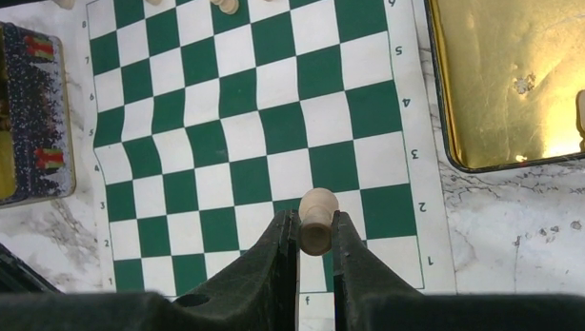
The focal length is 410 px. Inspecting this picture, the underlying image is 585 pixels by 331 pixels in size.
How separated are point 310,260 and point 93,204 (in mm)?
240

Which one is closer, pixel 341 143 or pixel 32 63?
pixel 341 143

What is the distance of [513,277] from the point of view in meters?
0.255

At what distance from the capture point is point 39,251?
470 mm

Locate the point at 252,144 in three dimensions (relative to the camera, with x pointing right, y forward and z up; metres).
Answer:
(-0.031, 0.343, 0.017)

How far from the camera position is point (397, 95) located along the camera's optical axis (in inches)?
11.33

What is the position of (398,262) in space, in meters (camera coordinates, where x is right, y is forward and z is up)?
(0.076, 0.288, -0.069)

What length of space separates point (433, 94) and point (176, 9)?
0.796 feet

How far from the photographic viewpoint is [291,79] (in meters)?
0.326

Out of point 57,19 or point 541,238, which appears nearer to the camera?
point 541,238

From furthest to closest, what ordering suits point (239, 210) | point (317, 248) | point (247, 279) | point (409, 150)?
point (239, 210) > point (409, 150) > point (317, 248) > point (247, 279)

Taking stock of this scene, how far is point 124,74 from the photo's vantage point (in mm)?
409

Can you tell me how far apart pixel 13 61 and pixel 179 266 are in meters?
0.245

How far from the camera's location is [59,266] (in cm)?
45.5

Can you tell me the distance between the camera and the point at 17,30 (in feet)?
1.359

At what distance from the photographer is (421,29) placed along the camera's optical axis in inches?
11.05

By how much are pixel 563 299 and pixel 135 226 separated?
410 millimetres

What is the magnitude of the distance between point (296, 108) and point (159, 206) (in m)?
0.162

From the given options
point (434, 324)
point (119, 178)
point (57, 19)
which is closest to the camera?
point (434, 324)

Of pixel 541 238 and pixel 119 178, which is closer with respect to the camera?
pixel 541 238

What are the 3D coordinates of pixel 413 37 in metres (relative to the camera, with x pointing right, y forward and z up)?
(0.085, 0.282, 0.089)

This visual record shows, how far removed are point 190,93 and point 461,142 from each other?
0.764 feet

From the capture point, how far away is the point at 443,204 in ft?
0.898
